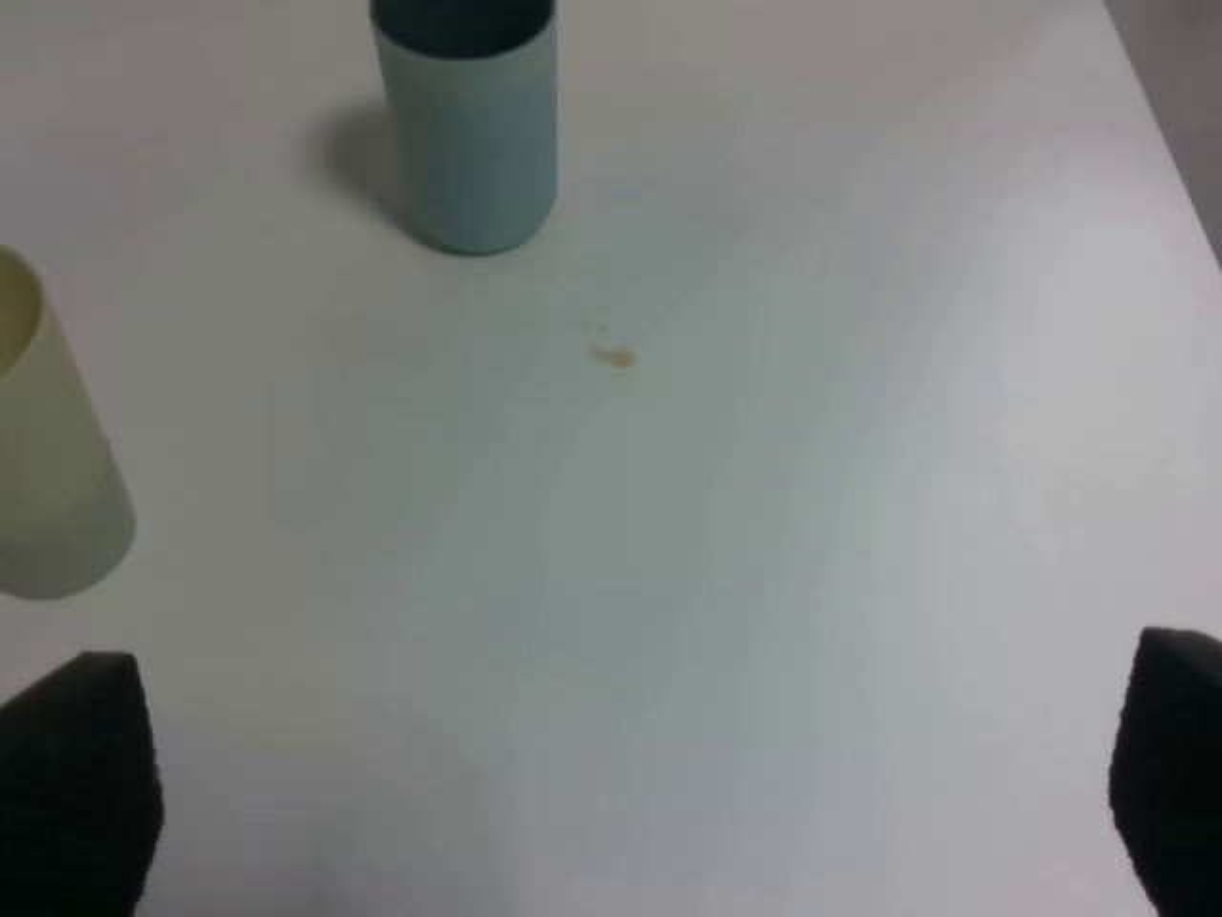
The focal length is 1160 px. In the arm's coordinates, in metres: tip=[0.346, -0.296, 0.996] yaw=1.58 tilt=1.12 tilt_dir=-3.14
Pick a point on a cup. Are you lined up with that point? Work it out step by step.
Cup: at (468, 65)
Going straight down, the gripper lands: below the picture
Error right in the picture ~ -0.043 m
Error up in the picture ~ 0.320 m
Picture right, in the arm's axes = (cos(yaw), sin(yaw)) = (cos(1.58), sin(1.58)) = (-0.009, 1.000)
Picture up, in the arm's axes = (-sin(yaw), cos(yaw)) = (-1.000, -0.009)
Move = error right * picture right + error up * picture up = -0.043 * (-0.009, 1.000) + 0.320 * (-1.000, -0.009) = (-0.320, -0.046) m
Goal = tip + move = (0.346, -0.296) + (-0.320, -0.046) = (0.026, -0.342) m
Distance to move = sqrt((-0.320)**2 + (-0.046)**2) = 0.323 m
Lined up (within 0.02 m)? 0.323 >= 0.02, so no
